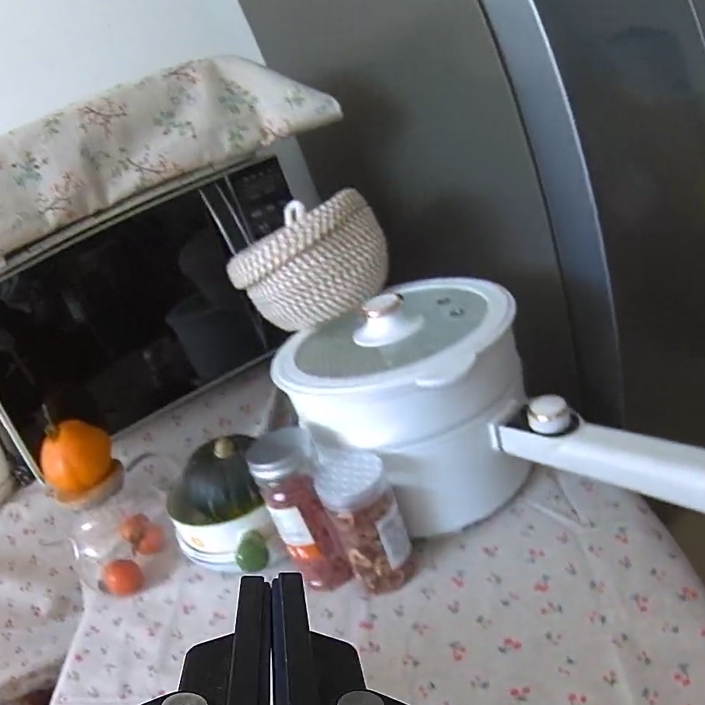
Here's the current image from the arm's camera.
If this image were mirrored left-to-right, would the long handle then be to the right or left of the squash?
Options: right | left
left

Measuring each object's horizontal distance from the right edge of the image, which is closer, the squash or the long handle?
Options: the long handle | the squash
the long handle

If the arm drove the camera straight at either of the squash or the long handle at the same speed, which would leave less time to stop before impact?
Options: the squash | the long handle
the long handle

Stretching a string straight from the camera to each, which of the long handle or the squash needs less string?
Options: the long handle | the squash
the long handle

